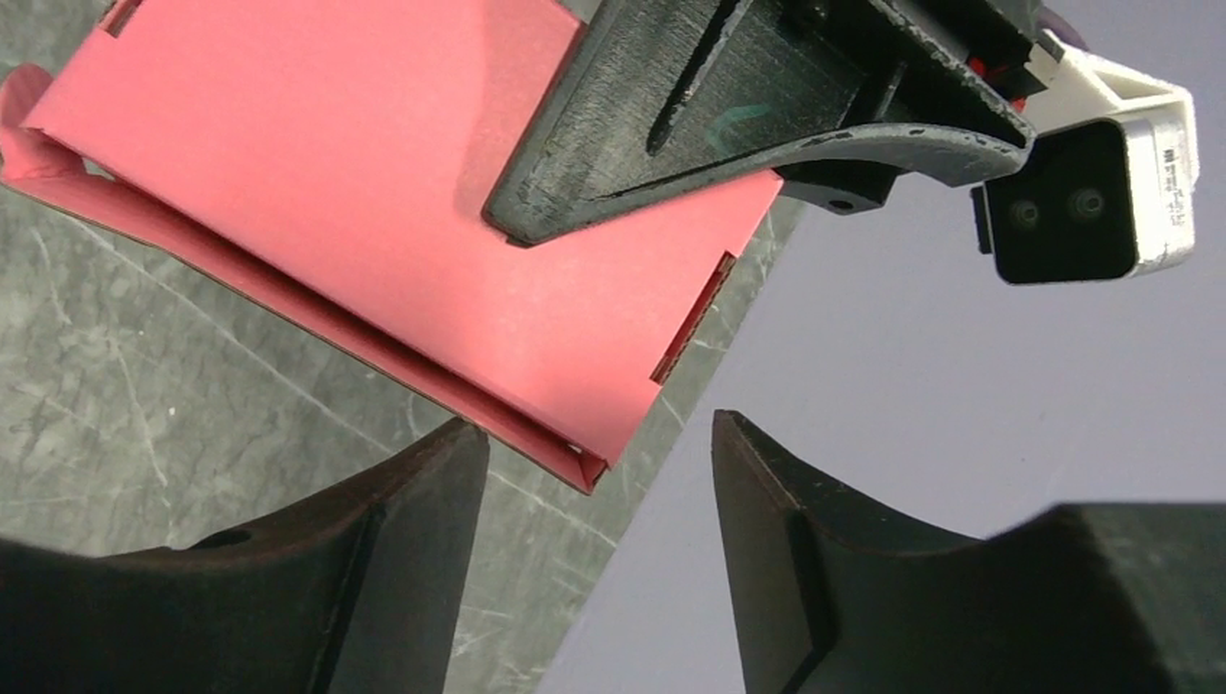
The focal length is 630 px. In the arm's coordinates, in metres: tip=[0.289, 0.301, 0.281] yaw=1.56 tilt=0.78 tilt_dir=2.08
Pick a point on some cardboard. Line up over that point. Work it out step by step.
Cardboard: pixel (299, 129)
Where the gripper would land: (600, 422)
Offset right in the picture ≈ -0.041 m
Offset up in the picture ≈ 0.068 m
Picture right, in the arm's axes = (cos(yaw), sin(yaw)) = (cos(1.56), sin(1.56)) = (0.011, 1.000)
Picture up, in the arm's axes = (-sin(yaw), cos(yaw)) = (-1.000, 0.011)
Move = offset right × picture right + offset up × picture up = -0.041 × (0.011, 1.000) + 0.068 × (-1.000, 0.011) = (-0.068, -0.040) m
Goal = tip + move = (0.289, 0.301) + (-0.068, -0.040) = (0.221, 0.261) m
Distance to move = √((-0.068)² + (-0.040)²) = 0.079 m
Lined up before the move (within 0.02 m)? 0.079 ≥ 0.02, so no
